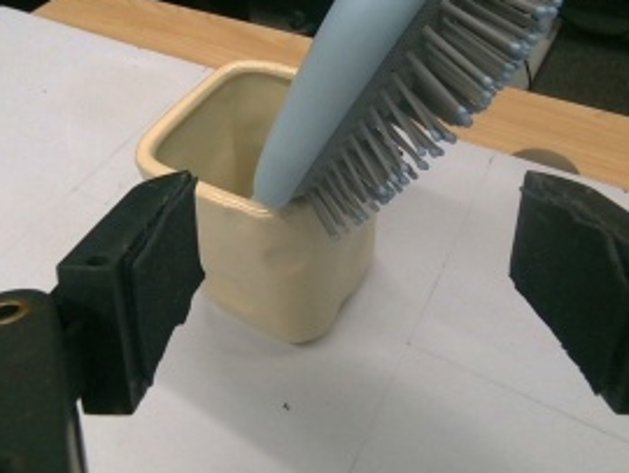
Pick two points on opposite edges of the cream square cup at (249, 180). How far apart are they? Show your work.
Physical size ≈ 12.8 cm
Edge pixels: (199, 88), (330, 327)
Apparent size = sqrt((330 - 199)^2 + (327 - 88)^2) = 273 px
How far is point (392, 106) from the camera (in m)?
0.11
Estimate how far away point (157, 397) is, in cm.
24.3
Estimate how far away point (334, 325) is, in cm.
26.0
